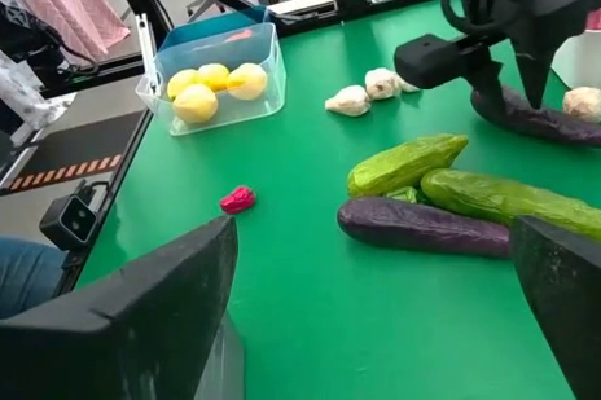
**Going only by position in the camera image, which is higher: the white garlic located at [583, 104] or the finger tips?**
The white garlic located at [583, 104].

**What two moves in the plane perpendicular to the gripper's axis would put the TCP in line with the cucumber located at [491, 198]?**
Right 124 millimeters, down 102 millimeters.

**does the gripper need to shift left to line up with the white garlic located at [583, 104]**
No.

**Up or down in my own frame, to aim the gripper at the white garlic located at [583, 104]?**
Down.

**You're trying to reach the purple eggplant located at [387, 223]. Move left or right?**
Right.

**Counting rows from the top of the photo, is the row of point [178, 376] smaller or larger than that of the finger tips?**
Larger.

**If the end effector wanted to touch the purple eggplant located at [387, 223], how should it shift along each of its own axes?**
Right 33 millimeters, down 123 millimeters, forward 237 millimeters.

